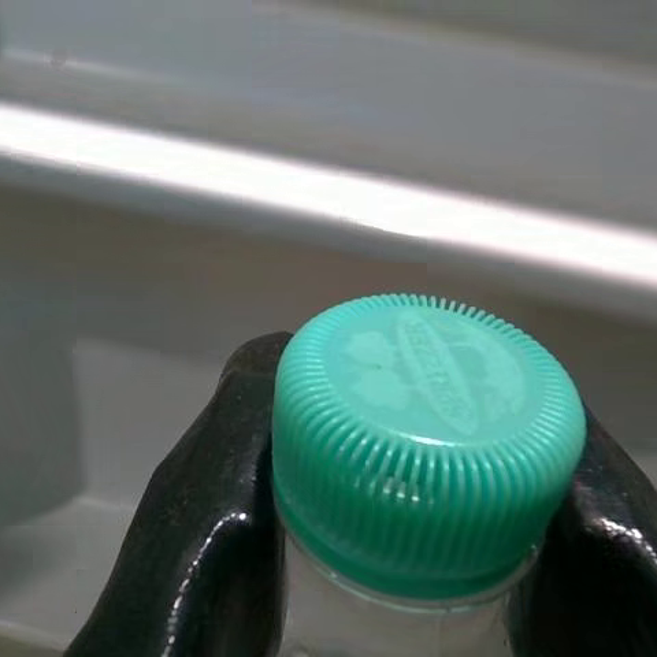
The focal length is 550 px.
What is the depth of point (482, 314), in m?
0.075
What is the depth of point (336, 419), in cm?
5.6
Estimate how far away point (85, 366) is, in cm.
20.7
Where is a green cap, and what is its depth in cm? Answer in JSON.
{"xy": [429, 427], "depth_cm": 5.7}
